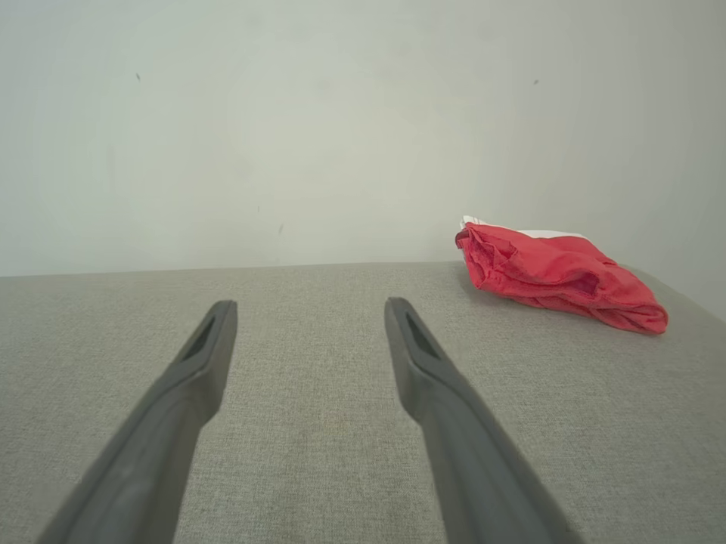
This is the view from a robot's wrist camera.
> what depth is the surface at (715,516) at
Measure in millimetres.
About 187 millimetres
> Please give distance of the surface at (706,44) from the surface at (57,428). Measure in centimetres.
About 86.1 centimetres
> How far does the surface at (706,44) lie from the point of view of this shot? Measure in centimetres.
About 54.2 centimetres
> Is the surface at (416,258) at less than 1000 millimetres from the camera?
Yes
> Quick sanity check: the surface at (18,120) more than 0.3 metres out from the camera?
Yes
